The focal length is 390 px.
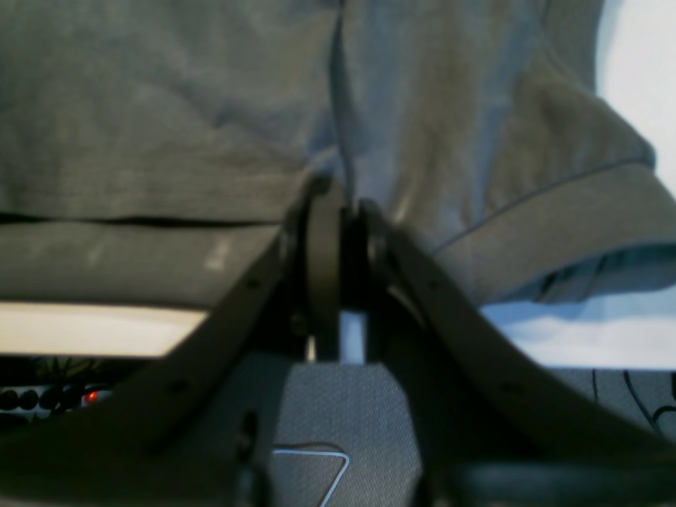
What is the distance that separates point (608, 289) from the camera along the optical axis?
4.62 inches

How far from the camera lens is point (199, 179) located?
0.395 feet

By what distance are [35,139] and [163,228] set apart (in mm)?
51

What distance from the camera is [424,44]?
127 millimetres

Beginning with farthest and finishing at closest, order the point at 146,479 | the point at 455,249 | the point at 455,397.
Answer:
the point at 455,249, the point at 455,397, the point at 146,479

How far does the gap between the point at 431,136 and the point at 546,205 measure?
4.0 centimetres

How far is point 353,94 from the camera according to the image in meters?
0.122

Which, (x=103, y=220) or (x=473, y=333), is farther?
(x=103, y=220)

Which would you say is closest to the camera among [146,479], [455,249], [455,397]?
[146,479]

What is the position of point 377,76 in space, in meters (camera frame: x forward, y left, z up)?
(0.124, -0.013, 0.057)

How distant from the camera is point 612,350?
4.91 inches

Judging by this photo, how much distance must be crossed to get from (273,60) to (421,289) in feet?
0.300

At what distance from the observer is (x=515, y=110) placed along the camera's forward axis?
0.122 meters

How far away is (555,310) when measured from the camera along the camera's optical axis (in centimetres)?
12.4

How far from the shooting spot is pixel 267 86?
0.122m

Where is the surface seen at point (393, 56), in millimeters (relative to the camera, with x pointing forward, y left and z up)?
(126, -18, 64)

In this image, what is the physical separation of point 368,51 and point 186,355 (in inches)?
4.25

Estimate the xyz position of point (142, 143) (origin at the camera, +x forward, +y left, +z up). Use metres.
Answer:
(0.123, 0.062, 0.035)

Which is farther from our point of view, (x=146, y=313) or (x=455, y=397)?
(x=146, y=313)

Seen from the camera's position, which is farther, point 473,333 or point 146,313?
point 146,313

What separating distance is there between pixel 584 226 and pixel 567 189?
13 millimetres

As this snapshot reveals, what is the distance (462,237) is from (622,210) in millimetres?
44

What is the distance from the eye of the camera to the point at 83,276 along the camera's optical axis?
11.8 centimetres
